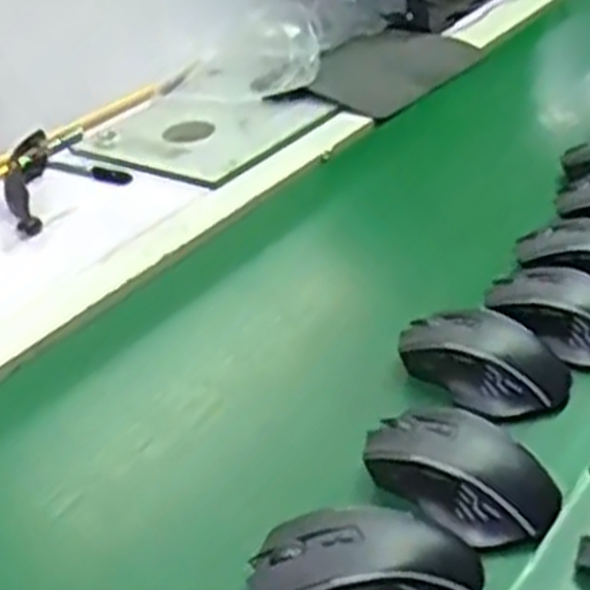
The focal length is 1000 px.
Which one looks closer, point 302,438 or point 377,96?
point 302,438

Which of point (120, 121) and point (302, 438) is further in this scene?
point (120, 121)

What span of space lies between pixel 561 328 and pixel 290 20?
60.3cm

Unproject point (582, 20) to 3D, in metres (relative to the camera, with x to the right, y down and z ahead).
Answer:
(0.402, -0.382, 1.358)

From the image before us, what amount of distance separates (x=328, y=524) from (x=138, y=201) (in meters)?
0.478

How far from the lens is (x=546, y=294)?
686 mm

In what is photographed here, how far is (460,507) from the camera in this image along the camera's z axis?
561 millimetres

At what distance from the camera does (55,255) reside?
0.880 m

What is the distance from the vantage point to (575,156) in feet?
2.885

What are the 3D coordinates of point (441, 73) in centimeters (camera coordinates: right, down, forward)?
(16.0, -24.2, 107.7)

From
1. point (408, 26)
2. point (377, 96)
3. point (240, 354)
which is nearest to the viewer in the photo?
point (240, 354)

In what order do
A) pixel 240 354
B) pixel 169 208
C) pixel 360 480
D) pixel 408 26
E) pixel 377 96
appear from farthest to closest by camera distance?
pixel 408 26, pixel 377 96, pixel 169 208, pixel 240 354, pixel 360 480

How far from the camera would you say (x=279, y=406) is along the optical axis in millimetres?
684

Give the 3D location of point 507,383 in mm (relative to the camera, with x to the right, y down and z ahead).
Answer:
(135, 56, 641)

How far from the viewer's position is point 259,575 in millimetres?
533

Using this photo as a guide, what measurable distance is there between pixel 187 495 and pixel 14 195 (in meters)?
0.399

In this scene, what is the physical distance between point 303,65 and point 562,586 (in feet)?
2.314

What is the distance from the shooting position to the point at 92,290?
0.832m

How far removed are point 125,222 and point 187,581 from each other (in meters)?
0.368

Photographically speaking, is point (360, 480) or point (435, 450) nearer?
point (435, 450)

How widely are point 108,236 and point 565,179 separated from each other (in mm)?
407

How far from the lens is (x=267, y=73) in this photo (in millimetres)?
1127

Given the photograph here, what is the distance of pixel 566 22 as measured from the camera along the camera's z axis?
1317mm
